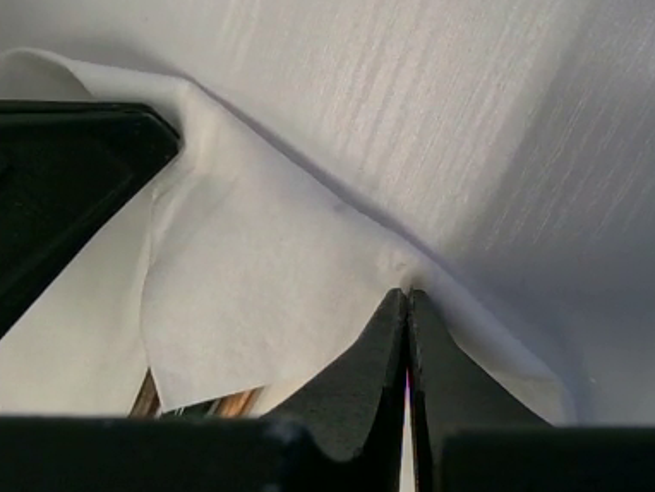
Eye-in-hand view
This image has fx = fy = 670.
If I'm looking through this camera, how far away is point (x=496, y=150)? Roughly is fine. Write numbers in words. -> thirteen centimetres
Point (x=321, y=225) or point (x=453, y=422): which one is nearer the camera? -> point (x=453, y=422)
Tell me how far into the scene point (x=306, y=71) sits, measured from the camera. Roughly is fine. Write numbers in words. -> fifteen centimetres
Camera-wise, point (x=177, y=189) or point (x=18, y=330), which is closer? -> point (x=177, y=189)
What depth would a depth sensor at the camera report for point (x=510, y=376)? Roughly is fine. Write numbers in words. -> fourteen centimetres
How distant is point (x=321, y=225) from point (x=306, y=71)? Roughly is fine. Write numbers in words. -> three centimetres
